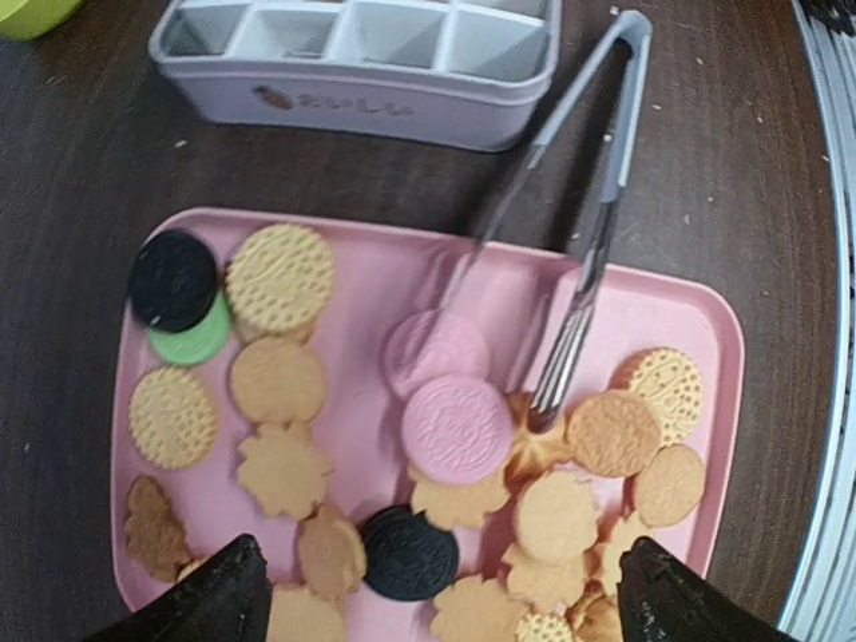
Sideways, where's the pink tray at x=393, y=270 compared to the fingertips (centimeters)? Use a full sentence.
The sideways correction needed to align the end effector with the pink tray at x=393, y=270 is 2.3 cm left.
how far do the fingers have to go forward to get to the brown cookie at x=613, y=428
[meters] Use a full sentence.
The approach-axis offset between the TCP and the brown cookie at x=613, y=428 is 0.091 m.
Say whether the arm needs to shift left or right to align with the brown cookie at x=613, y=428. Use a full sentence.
Compared with the jaws, the brown cookie at x=613, y=428 is off to the right.
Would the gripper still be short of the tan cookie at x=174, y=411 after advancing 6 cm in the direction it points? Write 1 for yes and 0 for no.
1
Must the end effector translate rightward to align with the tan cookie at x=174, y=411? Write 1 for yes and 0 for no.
0
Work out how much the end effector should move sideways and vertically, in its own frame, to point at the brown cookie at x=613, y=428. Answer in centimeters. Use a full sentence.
To line the gripper up with the brown cookie at x=613, y=428 in its own frame, it should move 7.4 cm right and 2.8 cm down.
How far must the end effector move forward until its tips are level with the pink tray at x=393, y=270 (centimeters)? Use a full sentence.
The pink tray at x=393, y=270 lies ahead of the gripper tips, along the gripper axis, by 12.9 cm.
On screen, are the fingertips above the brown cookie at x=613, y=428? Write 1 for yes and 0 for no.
0.
